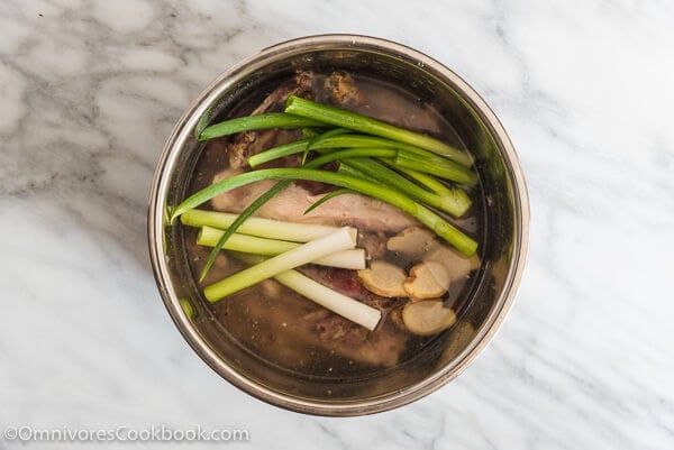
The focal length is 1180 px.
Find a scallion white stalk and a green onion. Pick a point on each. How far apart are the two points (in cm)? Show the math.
Scallion white stalk: pixel (278, 247), depth ≈ 70.7 cm
Green onion: pixel (342, 182), depth ≈ 68.9 cm
Difference across the image ≈ 5.4 cm
Depth difference = 70.7 − 68.9 = 1.8 cm
Distance = √(difference across the image² + depth difference²) = √(5.4² + 1.8²) = 5.7 cm
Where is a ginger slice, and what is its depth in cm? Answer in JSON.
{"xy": [384, 279], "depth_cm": 71.1}
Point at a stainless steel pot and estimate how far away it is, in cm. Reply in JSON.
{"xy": [495, 247], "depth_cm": 70.9}
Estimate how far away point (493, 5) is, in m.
0.732
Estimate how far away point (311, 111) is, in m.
0.685
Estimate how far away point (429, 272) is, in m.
0.712
